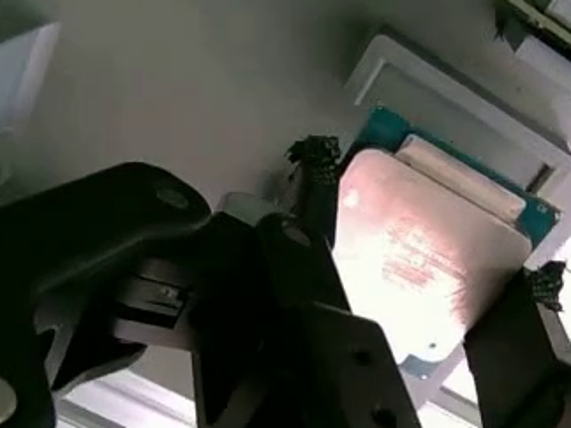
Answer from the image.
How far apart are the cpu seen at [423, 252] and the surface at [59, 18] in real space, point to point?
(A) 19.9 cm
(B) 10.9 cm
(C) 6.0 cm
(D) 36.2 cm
B
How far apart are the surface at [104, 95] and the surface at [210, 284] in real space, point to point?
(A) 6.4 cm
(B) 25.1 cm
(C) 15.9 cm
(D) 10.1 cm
D
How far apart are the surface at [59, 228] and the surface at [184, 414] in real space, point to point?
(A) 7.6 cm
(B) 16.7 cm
B
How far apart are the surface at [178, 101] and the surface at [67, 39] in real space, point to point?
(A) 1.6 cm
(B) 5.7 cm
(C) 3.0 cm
C
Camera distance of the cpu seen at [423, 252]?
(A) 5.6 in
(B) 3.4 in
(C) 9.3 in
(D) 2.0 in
A
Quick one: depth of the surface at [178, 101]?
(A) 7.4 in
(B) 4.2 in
A
